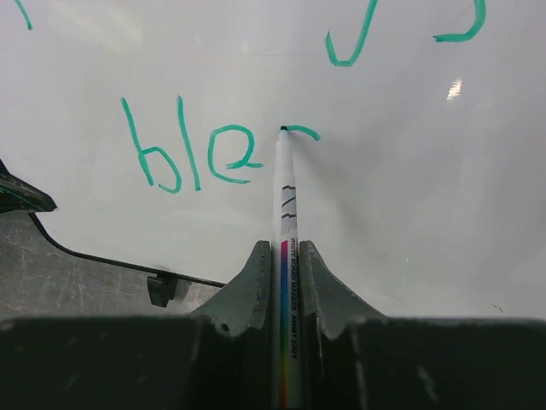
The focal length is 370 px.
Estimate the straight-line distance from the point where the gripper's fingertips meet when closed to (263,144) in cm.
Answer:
6.8

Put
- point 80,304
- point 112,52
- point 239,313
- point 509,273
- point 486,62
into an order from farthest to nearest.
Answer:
point 80,304 > point 509,273 > point 112,52 > point 486,62 > point 239,313

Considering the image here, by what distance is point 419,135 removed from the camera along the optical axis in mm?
167

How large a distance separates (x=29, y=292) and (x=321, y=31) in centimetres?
34.9

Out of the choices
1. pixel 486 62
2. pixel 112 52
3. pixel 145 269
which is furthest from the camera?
pixel 145 269

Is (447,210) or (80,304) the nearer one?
(447,210)

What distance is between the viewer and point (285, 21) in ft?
0.49

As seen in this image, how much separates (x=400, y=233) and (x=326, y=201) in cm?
4.8

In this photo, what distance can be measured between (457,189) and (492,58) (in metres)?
0.07

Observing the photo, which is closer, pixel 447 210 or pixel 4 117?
pixel 447 210

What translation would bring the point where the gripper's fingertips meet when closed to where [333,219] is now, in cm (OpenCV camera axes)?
(3.0, -0.9, 6.8)

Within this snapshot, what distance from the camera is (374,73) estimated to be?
154 mm

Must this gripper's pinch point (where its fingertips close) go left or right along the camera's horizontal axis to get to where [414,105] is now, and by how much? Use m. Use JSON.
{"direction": "right", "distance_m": 0.055}

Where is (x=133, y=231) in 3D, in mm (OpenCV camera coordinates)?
(-103, 20, 277)

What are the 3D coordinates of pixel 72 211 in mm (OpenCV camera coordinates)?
(-147, 5, 278)

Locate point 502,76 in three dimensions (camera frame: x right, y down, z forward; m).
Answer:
(0.091, -0.051, 0.141)

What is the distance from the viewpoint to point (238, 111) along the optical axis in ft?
0.61

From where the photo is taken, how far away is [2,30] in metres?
0.19

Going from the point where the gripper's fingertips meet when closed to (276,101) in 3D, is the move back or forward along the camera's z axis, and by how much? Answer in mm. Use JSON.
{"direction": "forward", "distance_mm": 26}

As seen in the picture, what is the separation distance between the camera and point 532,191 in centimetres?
17.1

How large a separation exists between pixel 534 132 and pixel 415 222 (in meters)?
0.07

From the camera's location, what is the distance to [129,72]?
0.19m

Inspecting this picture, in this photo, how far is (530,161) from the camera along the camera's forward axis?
0.527 feet

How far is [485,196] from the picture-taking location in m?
0.18

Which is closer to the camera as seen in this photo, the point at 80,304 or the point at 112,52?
the point at 112,52

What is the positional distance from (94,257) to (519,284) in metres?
0.31

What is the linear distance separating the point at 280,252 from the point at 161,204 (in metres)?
0.14
